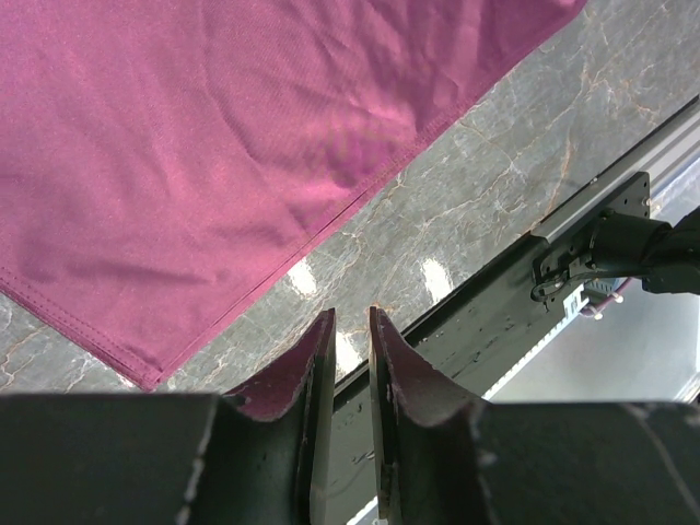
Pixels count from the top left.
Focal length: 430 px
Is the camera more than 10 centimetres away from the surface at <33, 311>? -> yes
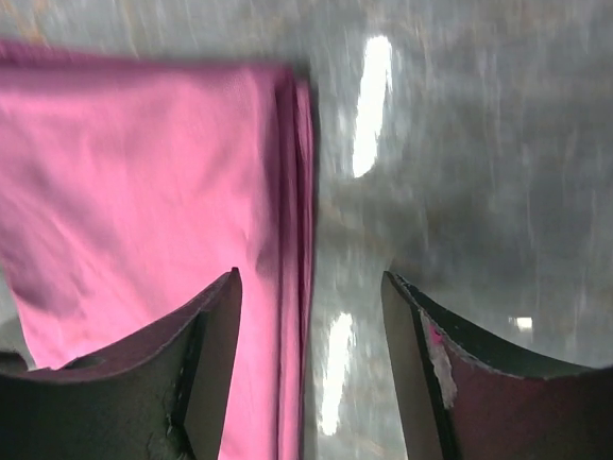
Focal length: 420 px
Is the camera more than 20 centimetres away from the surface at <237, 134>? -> no
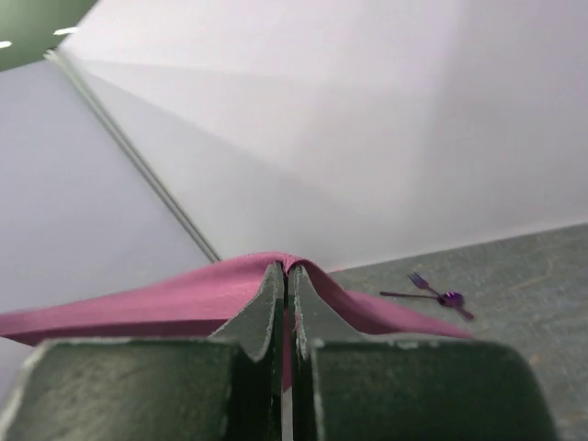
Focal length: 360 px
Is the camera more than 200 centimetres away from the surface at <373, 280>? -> no
